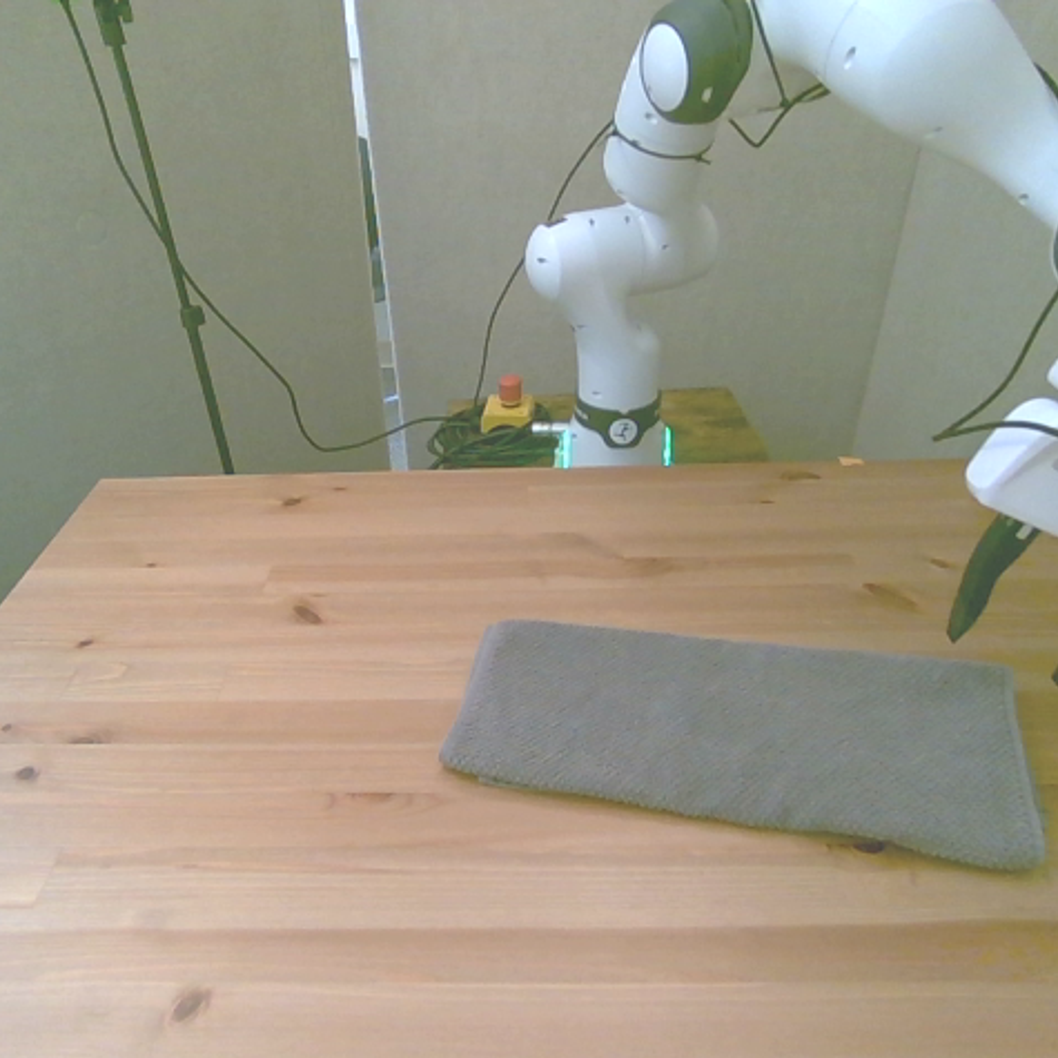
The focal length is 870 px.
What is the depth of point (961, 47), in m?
0.61
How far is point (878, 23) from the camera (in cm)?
62.2
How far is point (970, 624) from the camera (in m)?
0.61
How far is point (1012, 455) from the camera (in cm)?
54.6
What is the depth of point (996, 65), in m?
0.62
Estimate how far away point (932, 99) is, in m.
0.63
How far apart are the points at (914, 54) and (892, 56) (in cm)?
1.5
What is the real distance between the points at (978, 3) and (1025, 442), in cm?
31.4
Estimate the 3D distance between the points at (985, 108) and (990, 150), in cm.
3.7
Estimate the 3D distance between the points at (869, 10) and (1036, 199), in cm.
19.2
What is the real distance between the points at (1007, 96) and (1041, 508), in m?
0.31
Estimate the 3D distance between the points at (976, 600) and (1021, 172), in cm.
33.5
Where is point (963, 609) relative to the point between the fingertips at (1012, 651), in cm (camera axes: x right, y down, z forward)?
-4.1, -3.1, -1.1
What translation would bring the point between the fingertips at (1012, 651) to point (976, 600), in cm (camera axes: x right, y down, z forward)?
-3.9, -3.9, -2.4
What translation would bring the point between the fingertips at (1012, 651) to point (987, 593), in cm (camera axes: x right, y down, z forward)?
-3.3, -4.3, -2.7
